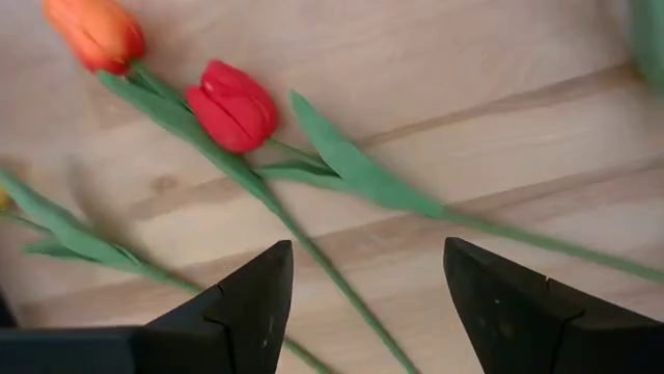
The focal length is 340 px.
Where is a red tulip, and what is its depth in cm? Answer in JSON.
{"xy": [231, 104], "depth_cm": 17.3}
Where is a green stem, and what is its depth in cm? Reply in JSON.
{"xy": [508, 232], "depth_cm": 18.9}
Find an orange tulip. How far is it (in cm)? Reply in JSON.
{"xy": [98, 27], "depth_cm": 16.1}
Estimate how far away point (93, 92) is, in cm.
20.8
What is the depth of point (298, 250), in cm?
21.1
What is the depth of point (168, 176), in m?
0.213
